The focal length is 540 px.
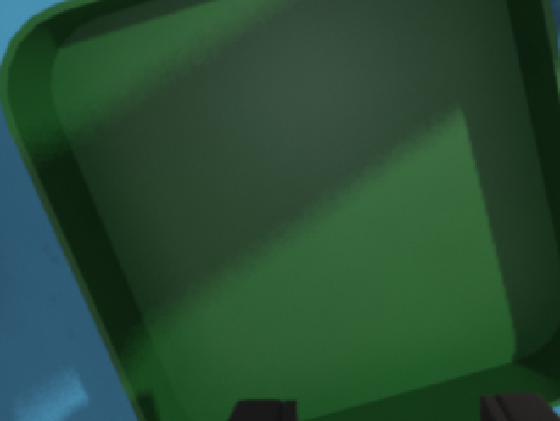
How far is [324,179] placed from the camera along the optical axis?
9.42 inches

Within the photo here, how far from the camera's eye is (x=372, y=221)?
0.24 meters

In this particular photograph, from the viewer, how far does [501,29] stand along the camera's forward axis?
21.7 centimetres

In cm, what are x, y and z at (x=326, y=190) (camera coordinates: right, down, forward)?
(2.1, -0.9, 24.1)

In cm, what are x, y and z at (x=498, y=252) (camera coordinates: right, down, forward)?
(10.2, 1.9, 24.5)

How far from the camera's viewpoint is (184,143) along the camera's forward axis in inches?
9.37

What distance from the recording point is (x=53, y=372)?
0.28 metres

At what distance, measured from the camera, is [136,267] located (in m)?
0.26

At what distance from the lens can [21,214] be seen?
0.25m

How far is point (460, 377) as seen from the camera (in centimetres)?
26.4
